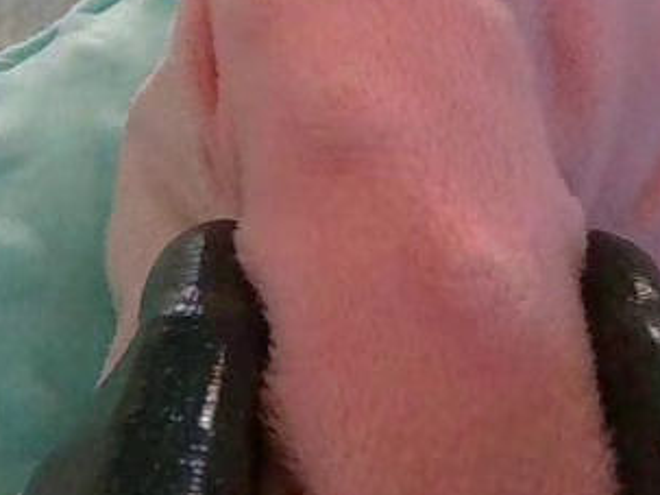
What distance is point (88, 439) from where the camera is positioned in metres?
0.063

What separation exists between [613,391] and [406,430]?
1.7 centimetres

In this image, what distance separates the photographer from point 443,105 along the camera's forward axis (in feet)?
0.252

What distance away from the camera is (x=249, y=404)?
2.51 inches

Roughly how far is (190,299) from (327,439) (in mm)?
16

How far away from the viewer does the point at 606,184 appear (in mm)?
100

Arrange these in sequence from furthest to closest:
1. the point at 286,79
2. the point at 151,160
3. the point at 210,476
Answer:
the point at 151,160
the point at 286,79
the point at 210,476

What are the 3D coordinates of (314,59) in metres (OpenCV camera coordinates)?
(-0.001, -0.017, 0.080)

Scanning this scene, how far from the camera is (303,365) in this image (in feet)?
0.217

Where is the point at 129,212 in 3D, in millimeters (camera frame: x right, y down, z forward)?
(-28, -5, 123)

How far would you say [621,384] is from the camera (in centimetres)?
6.7

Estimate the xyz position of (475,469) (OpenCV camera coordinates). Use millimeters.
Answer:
(10, 16, 63)

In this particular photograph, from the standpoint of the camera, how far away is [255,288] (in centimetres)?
7.2

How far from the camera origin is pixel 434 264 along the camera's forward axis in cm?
6.7

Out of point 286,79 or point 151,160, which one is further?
point 151,160

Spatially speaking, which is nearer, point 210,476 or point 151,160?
point 210,476

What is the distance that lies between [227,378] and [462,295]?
1.8 cm

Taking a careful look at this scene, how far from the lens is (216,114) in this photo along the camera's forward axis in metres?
0.093

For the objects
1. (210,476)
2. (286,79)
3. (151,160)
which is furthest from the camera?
(151,160)

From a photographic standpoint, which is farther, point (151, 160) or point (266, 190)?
point (151, 160)

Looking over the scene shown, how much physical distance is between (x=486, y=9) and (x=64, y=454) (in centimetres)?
5.7

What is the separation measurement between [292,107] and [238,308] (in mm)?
20
